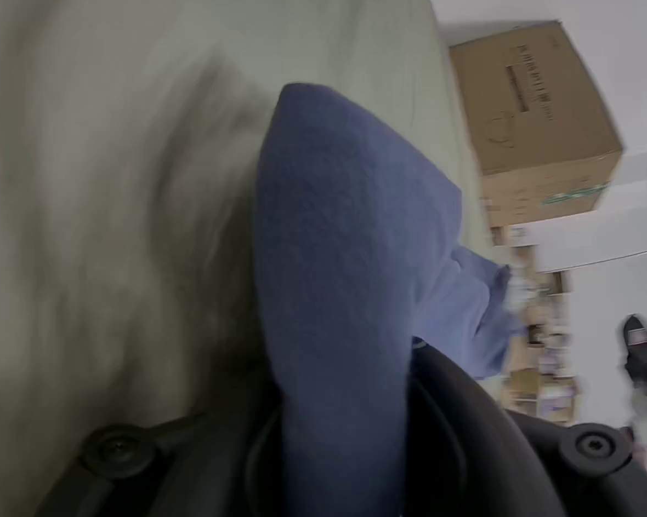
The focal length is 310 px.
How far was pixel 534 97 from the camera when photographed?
738mm

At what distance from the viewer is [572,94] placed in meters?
0.665

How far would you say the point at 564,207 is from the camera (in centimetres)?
95.7

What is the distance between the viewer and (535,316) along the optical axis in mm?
1775

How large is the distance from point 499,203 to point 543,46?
0.613 metres

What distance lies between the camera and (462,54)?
910 millimetres

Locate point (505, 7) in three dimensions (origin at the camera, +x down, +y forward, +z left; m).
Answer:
(-0.864, 0.715, -0.642)

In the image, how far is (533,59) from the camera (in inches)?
29.52

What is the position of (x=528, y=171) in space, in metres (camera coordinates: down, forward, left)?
(-0.233, 0.746, -0.595)

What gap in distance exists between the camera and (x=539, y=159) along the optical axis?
28.11 inches

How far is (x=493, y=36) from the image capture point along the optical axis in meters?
0.845

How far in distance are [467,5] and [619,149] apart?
711mm

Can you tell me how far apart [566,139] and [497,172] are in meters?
0.244

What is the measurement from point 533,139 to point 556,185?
19.2cm

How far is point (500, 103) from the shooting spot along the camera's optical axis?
0.805 meters

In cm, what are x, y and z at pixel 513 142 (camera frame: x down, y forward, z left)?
(-32.9, 76.5, -56.6)
